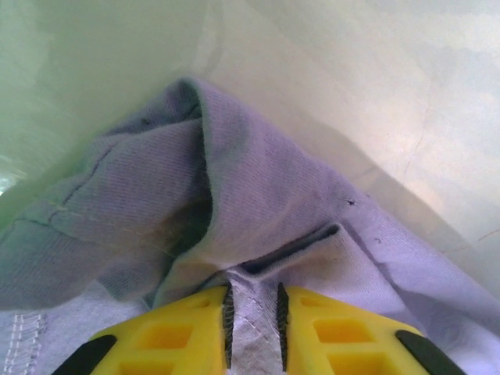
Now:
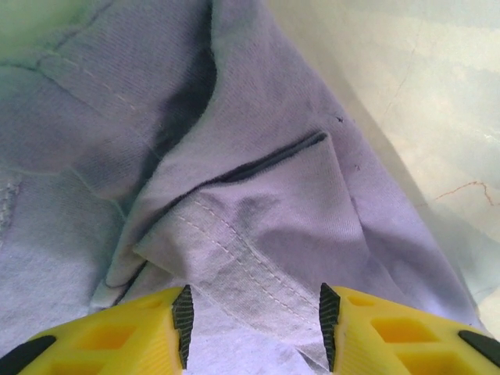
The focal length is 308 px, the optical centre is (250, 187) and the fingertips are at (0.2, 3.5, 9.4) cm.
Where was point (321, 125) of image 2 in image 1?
[331, 213]
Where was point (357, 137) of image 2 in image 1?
[373, 213]
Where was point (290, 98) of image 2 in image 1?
[294, 198]
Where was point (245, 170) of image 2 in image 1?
[259, 266]
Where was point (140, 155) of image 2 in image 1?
[156, 258]
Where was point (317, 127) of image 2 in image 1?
[327, 216]
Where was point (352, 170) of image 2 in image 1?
[373, 243]
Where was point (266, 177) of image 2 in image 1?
[280, 269]
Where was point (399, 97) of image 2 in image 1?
[418, 155]
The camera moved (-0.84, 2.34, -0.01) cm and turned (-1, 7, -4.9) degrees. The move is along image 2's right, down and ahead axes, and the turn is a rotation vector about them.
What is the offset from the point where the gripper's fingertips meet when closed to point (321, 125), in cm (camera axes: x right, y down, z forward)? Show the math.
In image 1: (331, 213)
Lens distortion: small
Without the rotation = (331, 213) rotated by (1, -7, 4.9) degrees = (290, 212)
Disparity in y = 212 - 125 = 87 px
Pixels from centre = 212 - 187 = 25 px
Depth = (focal length * move down - pixels from centre * move ahead) / disparity = (308 * 2.34 - 25 * (-0.01)) / 87 = (720.72 - (-0.25)) / 87 = 720.97 / 87 = 8.3 cm
Right of the camera = (x - centre x) * depth / focal length = (321 - 250) * 8.3 / 308 = 1.9 cm
Down from the camera = (y - centre y) * depth / focal length = (125 - 187) * 8.3 / 308 = -1.7 cm
From the fingertips = (right, down, depth) - fingertips = (1.9, -1.7, 8.3) - (0.2, 3.5, 9.4) = (1.7, -5.2, -1.1) cm
Would closing now pinch that exact spot? no
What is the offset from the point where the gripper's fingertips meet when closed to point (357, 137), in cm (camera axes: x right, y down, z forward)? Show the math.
In image 1: (373, 213)
Lens distortion: small
Without the rotation = (373, 213) rotated by (1, -7, 4.9) degrees = (329, 215)
Disparity in y = 215 - 137 = 78 px
Pixels from centre = 215 - 187 = 28 px
Depth = (focal length * move down - pixels from centre * move ahead) / disparity = (308 * 2.34 - 28 * (-0.01)) / 78 = (720.72 - (-0.28)) / 78 = 721 / 78 = 9.2 cm
Right of the camera = (x - centre x) * depth / focal length = (357 - 250) * 9.2 / 308 = 3.2 cm
Down from the camera = (y - centre y) * depth / focal length = (137 - 187) * 9.2 / 308 = -1.5 cm
From the fingertips = (right, down, depth) - fingertips = (3.2, -1.5, 9.2) - (0.2, 3.5, 9.4) = (3.0, -5.0, -0.2) cm
Would closing now pinch that exact spot? no
